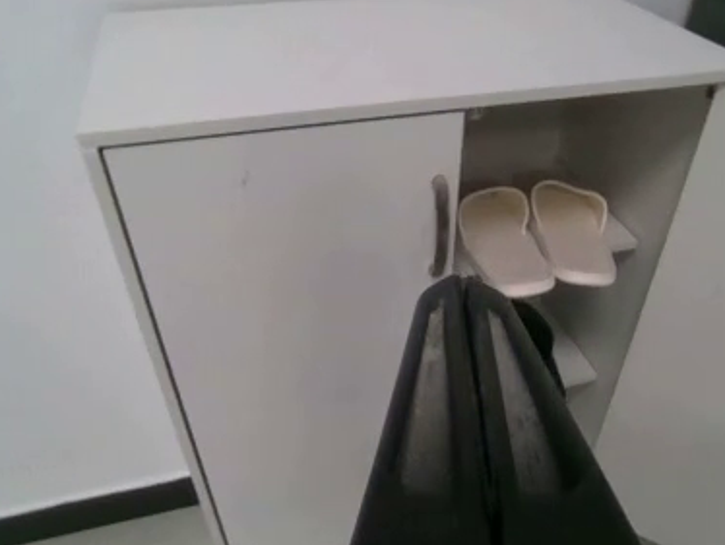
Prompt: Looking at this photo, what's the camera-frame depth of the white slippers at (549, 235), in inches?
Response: About 23.2 inches.

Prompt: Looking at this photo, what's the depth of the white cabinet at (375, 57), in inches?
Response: About 17.0 inches.

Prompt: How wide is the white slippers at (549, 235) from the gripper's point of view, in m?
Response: I'd put it at 0.134 metres.

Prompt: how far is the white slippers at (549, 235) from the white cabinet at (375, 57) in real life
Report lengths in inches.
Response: Looks like 9.4 inches.

